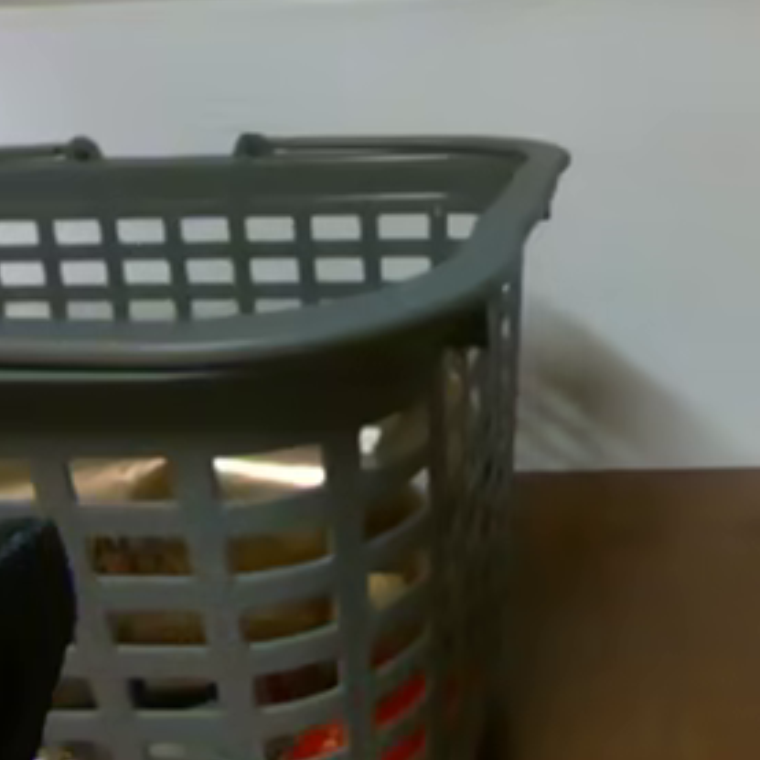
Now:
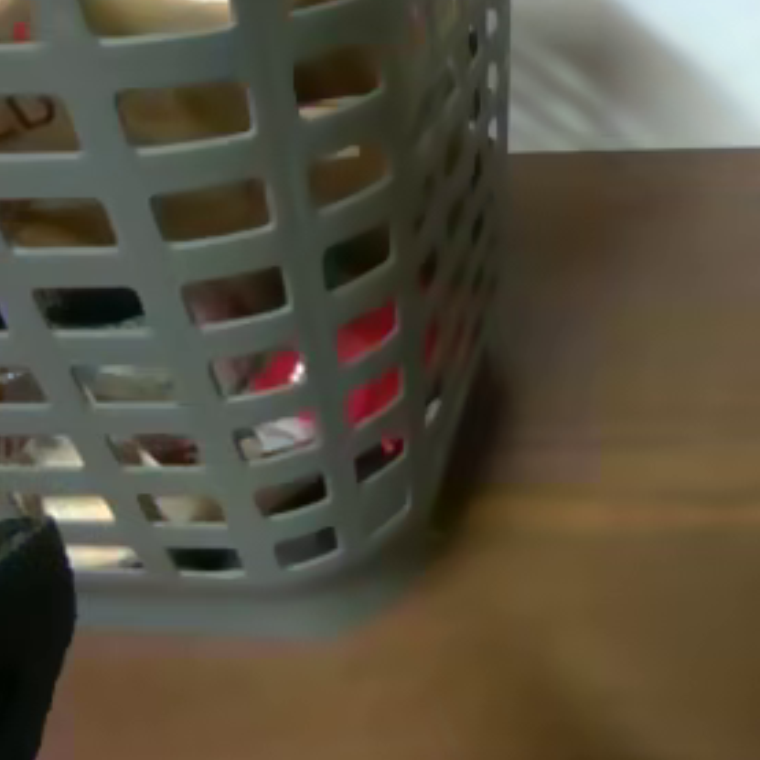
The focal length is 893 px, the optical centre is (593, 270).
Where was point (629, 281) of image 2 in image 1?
[619, 618]
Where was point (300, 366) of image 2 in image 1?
out of view
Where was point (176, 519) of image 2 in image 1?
out of view
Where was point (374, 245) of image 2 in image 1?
[412, 678]
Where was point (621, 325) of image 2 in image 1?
[612, 668]
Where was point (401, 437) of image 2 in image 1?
out of view
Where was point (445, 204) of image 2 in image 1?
[466, 618]
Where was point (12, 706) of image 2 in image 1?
on the gripper
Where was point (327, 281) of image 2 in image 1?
[376, 719]
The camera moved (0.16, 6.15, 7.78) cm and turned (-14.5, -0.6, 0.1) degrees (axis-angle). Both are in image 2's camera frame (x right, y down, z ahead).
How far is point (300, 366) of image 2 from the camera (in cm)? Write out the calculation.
Same point in image 1: out of view, so can't triangulate
Depth ~ 22.6 cm
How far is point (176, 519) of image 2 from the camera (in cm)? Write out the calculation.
Same point in image 1: out of view, so can't triangulate
Depth ~ 25.0 cm
